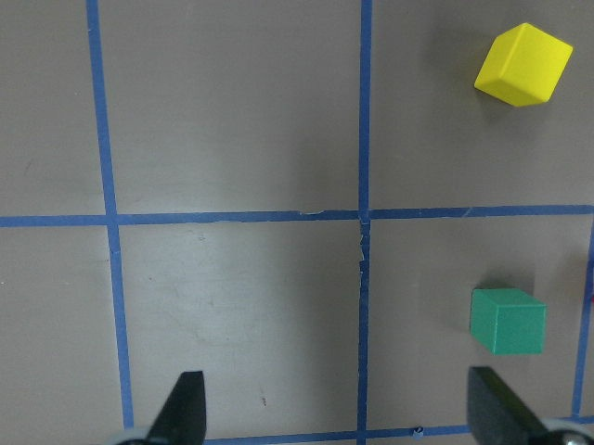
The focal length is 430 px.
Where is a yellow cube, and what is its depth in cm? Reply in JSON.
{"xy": [526, 59], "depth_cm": 35.8}
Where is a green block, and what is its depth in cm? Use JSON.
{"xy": [508, 319], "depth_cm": 39.7}
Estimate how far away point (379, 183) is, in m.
0.418
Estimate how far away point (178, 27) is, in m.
0.382
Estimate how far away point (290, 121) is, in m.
0.403
